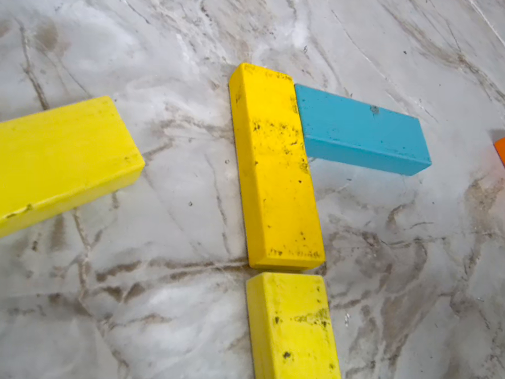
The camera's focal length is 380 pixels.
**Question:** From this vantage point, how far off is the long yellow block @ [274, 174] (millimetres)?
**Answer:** 164 mm

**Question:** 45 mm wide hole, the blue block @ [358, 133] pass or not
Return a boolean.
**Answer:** True

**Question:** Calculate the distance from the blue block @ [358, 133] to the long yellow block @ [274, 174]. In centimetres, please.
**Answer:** 6.3 cm

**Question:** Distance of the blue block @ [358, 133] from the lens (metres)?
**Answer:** 0.196 m

